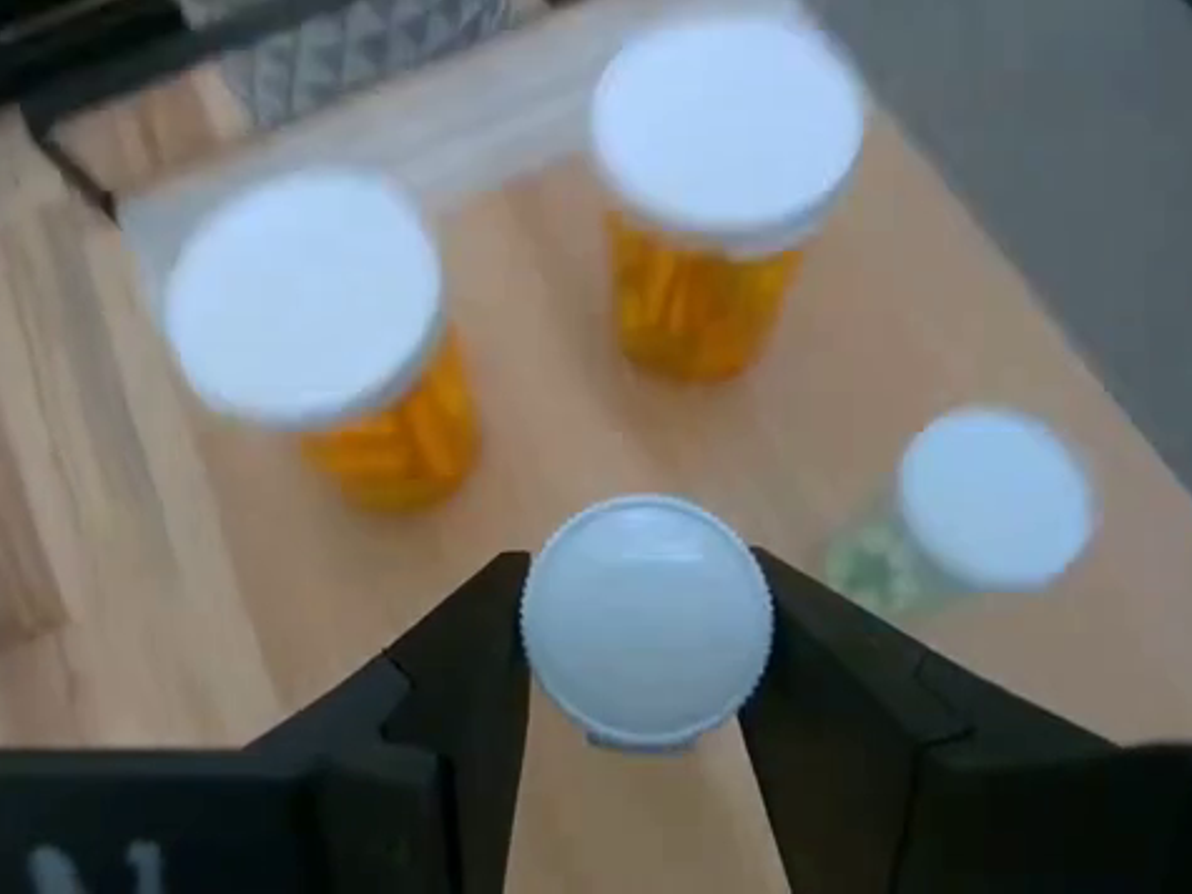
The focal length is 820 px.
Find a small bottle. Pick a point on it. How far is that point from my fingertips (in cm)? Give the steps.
Where the fingertips would meet: pixel (637, 581), depth ≈ 10.9 cm
Small bottle: pixel (646, 616), depth ≈ 8.5 cm
Ahead = object depth − fingertip depth = 8.5 − 10.9 = -2.4 cm
Right of the fingertips ≈ -0.1 cm
Down from the fingertips ≈ 0.0 cm
Distance = √(ahead² + right² + down²) = √((-2.4)² + (-0.1)² + 0.0²) = 2.4 cm
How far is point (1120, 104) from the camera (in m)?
1.09
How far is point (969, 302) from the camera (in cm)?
18.5
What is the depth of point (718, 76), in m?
0.13
